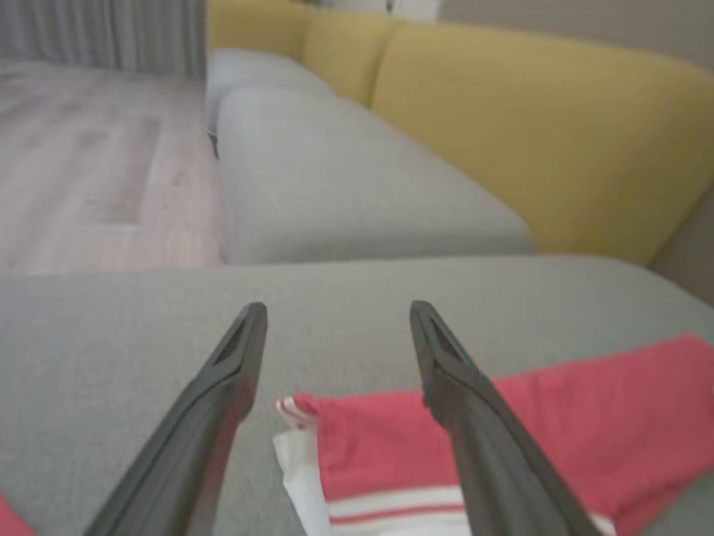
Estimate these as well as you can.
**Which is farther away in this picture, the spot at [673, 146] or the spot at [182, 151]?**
The spot at [182, 151]

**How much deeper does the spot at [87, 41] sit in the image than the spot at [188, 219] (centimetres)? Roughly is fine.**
About 149 cm

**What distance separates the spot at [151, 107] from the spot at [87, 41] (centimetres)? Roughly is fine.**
About 128 cm

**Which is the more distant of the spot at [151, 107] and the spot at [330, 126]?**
The spot at [151, 107]

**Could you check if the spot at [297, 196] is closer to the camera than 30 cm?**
No

